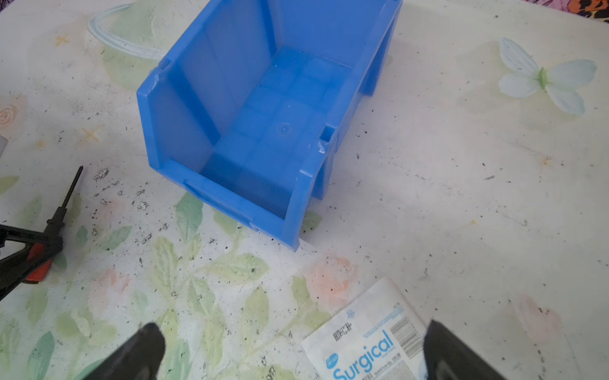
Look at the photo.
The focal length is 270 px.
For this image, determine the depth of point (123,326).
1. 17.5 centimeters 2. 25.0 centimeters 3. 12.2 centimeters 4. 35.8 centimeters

2

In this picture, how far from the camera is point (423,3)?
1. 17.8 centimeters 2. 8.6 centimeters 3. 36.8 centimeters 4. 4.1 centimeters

3

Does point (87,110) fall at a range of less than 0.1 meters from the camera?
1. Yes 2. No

2

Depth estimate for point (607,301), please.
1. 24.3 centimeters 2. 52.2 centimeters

1

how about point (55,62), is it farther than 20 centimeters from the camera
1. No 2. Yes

2

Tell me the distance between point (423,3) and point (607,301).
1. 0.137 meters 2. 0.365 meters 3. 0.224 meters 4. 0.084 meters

2

